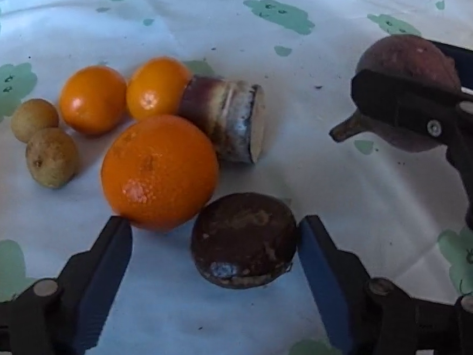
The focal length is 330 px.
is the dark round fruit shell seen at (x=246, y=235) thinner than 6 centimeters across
yes
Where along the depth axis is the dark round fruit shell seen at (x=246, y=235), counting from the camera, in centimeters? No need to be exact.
11
